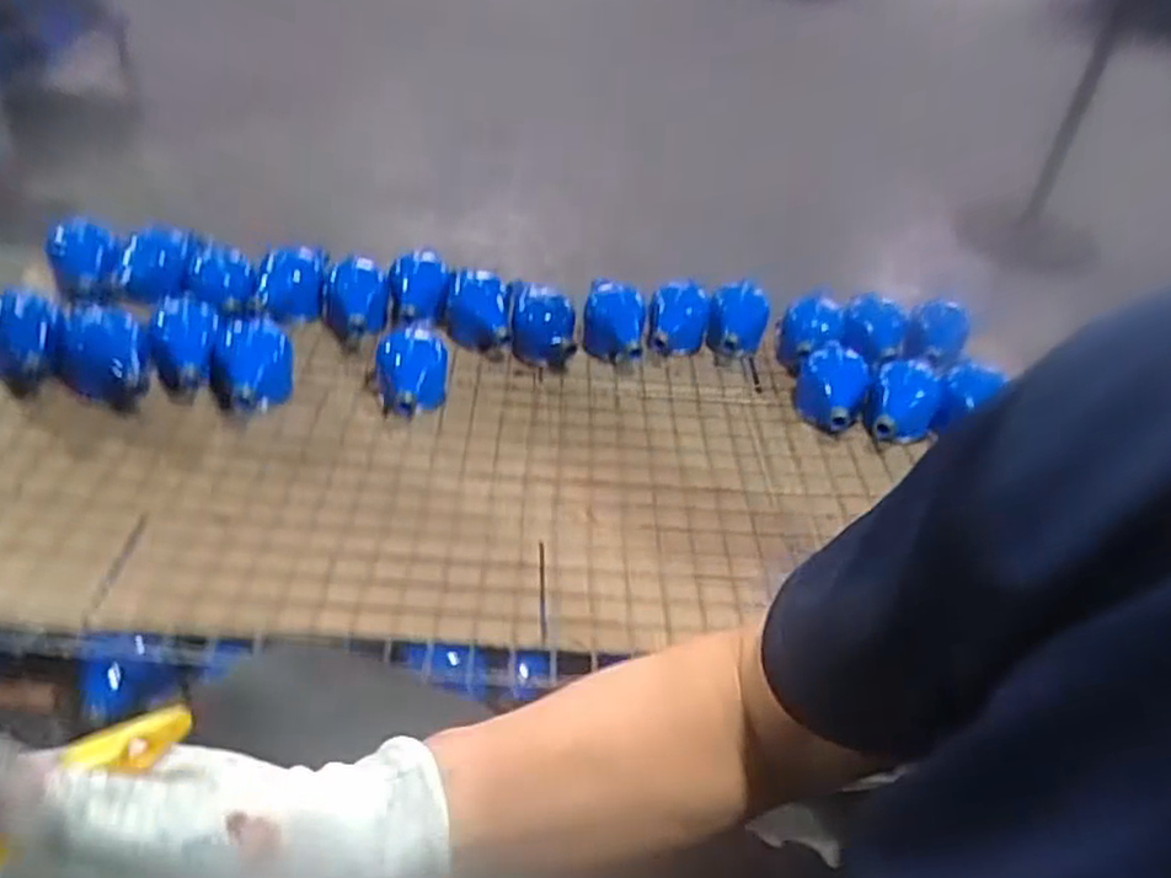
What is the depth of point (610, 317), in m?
1.092
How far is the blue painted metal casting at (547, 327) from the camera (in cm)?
109.8
